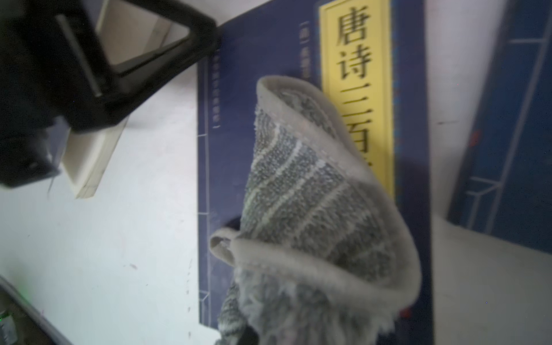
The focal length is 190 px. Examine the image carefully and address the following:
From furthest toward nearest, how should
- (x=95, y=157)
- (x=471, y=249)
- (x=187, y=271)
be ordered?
(x=95, y=157) > (x=187, y=271) > (x=471, y=249)

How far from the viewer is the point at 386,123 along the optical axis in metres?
0.092

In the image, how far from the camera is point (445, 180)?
0.086m

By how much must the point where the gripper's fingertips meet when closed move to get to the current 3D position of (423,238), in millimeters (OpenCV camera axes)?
(67, -22, -7)

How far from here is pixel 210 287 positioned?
137mm

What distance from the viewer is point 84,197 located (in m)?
0.192

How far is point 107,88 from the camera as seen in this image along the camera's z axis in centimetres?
8.5

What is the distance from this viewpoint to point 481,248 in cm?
8.2

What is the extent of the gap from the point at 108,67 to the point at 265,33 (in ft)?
0.272

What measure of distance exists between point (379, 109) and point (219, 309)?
15.4cm

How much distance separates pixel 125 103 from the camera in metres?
0.092

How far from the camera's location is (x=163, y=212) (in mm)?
156

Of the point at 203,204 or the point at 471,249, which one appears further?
the point at 203,204

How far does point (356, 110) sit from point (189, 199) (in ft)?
0.408

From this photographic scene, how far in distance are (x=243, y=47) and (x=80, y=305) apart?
0.296 meters

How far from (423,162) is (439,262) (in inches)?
1.69

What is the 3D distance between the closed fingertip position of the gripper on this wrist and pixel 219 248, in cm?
5.1

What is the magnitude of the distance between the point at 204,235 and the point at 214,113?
3.17 inches

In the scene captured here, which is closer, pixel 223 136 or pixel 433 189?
pixel 433 189

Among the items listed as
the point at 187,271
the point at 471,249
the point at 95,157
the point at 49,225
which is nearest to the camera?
the point at 471,249

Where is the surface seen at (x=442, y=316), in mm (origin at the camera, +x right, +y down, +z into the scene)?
(76, 62, 88)

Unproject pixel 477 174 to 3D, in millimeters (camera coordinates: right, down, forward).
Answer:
(83, 1, 79)

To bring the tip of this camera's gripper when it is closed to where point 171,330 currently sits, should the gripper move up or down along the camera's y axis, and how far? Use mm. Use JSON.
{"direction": "down", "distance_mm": 68}

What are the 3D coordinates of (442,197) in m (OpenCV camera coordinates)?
(0.074, 0.011, 0.086)

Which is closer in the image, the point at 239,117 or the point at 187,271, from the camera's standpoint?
the point at 239,117

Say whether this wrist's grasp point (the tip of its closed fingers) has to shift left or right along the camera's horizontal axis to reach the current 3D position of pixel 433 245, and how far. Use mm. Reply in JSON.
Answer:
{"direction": "right", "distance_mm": 71}

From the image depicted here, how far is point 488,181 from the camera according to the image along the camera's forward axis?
0.077m
